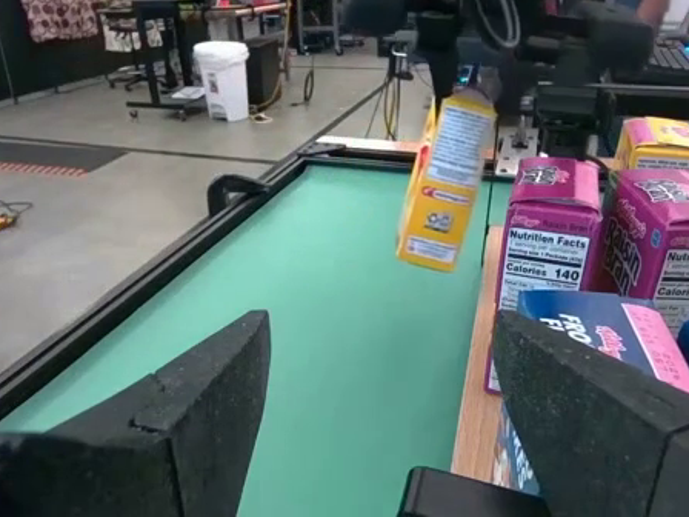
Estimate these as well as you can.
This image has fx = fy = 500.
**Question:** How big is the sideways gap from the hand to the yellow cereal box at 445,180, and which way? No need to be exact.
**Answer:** right by 6 centimeters

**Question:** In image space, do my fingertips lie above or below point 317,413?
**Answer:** above

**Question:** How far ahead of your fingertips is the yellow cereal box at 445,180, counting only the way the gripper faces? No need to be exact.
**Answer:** 24 centimeters

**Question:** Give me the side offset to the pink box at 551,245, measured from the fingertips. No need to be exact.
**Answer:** right by 9 centimeters

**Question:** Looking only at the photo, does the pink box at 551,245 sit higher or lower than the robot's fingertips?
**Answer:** higher

